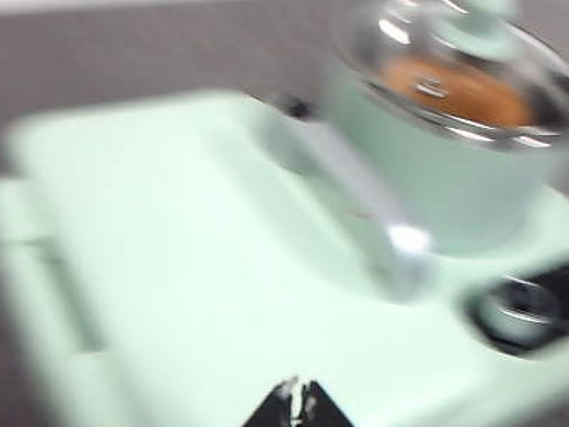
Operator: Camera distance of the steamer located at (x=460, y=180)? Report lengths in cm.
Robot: 36.7 cm from the camera.
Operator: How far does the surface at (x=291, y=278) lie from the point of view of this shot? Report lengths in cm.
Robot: The depth is 31.9 cm.
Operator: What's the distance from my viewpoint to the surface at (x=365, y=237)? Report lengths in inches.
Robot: About 12.7 in.
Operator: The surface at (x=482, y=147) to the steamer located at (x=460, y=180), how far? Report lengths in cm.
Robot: approx 2.4 cm
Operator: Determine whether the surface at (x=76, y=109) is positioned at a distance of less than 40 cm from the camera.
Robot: no
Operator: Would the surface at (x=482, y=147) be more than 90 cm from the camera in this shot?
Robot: no
